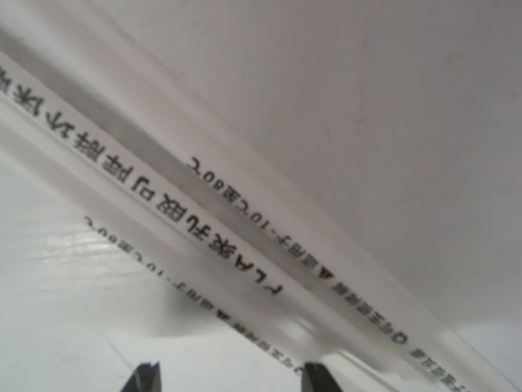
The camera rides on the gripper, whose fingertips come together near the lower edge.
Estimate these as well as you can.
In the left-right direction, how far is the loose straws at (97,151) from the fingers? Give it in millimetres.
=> It's 30 millimetres left.
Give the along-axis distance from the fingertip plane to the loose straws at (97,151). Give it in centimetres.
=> I'd say 1.8 centimetres.
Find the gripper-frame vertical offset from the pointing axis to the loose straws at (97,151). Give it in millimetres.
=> You'd move 55 millimetres up.
